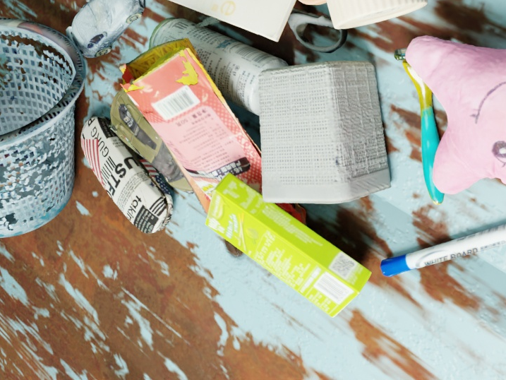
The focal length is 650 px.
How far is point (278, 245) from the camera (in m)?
0.58
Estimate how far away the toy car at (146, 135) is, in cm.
71.9
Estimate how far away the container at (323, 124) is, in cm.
56.5
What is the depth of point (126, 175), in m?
0.73
